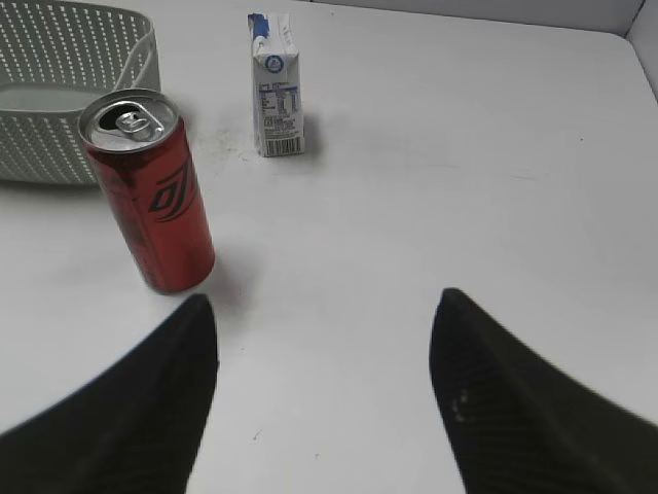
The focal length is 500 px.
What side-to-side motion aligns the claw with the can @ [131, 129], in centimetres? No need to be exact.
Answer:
10 centimetres left.
